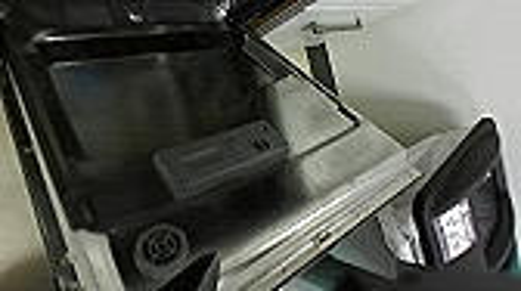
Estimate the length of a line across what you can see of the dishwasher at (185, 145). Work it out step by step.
Real size ≈ 64.8 cm
Endpoints: (17, 145), (398, 145)
Size in the image = 398 − 17 = 381 px
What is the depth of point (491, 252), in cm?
63.8
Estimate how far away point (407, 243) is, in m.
0.568
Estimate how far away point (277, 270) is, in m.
0.360
